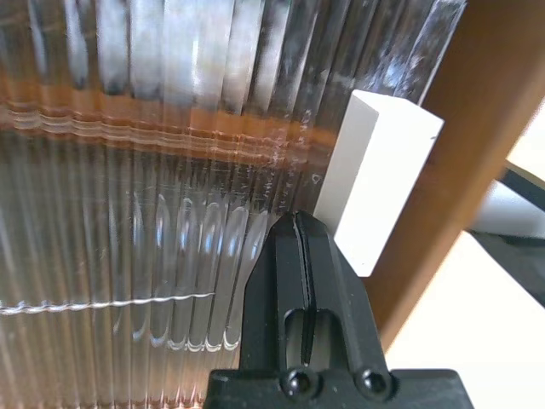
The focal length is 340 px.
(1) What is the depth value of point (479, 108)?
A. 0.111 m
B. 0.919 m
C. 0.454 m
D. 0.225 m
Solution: A
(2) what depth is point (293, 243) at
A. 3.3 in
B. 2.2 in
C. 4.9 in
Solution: A
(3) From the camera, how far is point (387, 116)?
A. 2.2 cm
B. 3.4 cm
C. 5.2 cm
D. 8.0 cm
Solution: D
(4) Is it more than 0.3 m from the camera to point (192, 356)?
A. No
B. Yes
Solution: A
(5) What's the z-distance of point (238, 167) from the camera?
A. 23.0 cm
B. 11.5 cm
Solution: B
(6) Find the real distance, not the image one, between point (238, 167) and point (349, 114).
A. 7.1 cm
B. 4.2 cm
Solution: B
